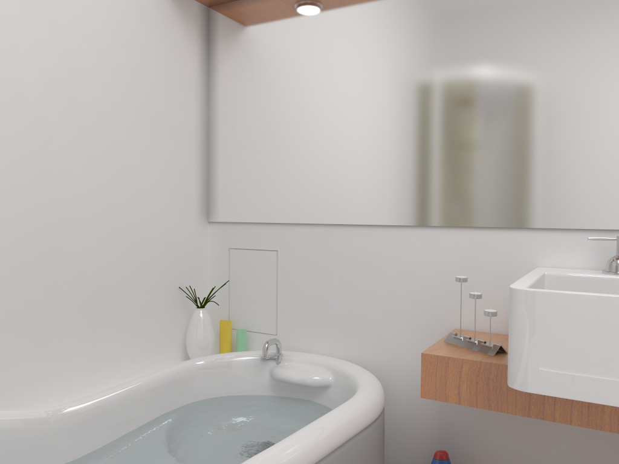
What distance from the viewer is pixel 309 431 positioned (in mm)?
1265

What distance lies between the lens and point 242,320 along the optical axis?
217 centimetres

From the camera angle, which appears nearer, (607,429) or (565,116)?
(607,429)

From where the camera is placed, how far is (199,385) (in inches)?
72.5

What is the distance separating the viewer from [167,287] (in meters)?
2.04

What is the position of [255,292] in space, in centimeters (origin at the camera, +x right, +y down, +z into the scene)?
(-22, 24, 214)

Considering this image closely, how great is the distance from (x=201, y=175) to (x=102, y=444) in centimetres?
110

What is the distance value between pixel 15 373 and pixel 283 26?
1485mm

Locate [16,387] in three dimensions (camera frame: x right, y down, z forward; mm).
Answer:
(-838, 445, 1534)

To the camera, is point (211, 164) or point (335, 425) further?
point (211, 164)

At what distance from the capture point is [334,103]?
1937mm

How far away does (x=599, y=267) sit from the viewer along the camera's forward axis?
1542 millimetres

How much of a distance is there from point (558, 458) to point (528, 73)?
1162 millimetres

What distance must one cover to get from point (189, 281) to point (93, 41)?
3.09ft

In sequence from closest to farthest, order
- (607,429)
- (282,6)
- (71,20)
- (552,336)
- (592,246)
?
(552,336)
(607,429)
(592,246)
(71,20)
(282,6)

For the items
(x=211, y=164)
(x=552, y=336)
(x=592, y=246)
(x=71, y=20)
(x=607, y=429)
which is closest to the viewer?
(x=552, y=336)

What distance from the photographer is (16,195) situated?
4.99ft

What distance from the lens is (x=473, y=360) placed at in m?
1.37

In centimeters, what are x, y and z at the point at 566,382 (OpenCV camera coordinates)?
(52, 31, 109)

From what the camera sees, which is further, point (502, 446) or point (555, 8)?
point (502, 446)

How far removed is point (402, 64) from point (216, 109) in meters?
0.80

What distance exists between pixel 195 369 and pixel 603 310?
128cm

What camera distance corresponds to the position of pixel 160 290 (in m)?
2.02
